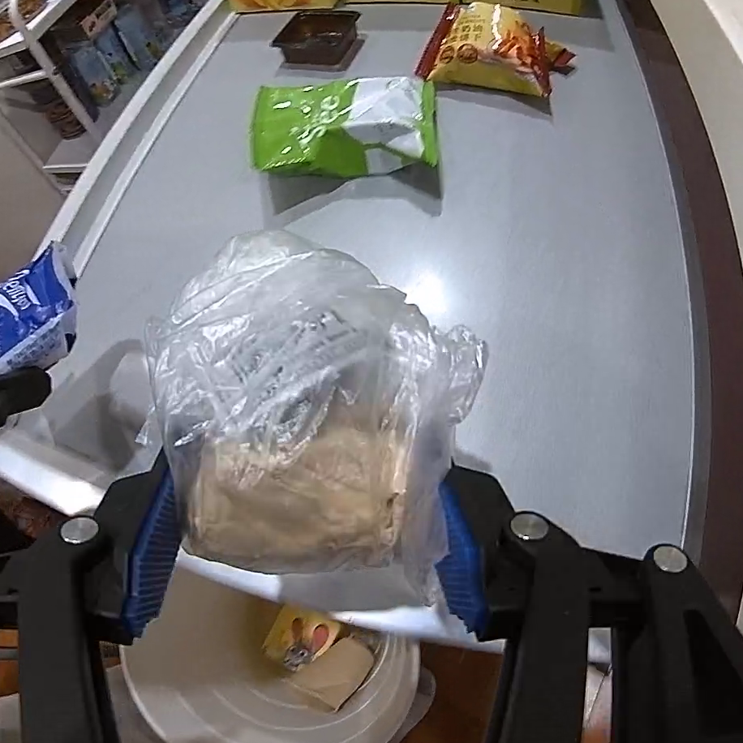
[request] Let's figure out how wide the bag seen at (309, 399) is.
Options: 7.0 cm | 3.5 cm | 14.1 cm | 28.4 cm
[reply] 7.0 cm
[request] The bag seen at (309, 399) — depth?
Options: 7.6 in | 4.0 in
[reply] 4.0 in
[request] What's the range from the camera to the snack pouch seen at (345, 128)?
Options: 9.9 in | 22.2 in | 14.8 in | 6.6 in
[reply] 9.9 in
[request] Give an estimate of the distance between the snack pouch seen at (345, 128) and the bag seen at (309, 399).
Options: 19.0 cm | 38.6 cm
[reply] 19.0 cm
